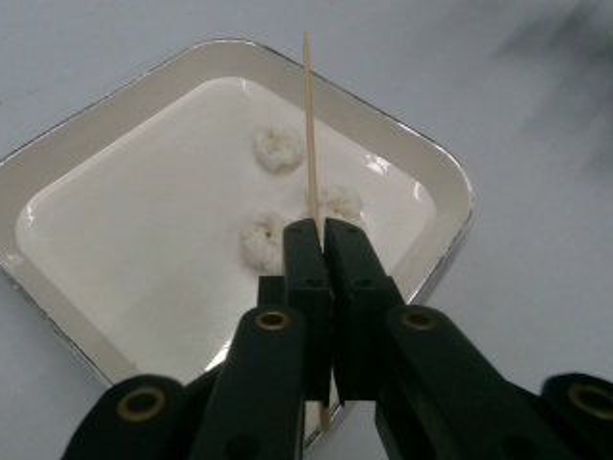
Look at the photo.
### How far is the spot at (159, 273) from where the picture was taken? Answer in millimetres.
About 152 mm.

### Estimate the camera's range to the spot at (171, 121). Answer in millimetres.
About 192 mm.

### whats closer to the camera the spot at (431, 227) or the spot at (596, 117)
The spot at (431, 227).

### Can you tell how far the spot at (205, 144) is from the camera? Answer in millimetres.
About 187 mm.

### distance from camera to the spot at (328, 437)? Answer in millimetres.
About 132 mm.

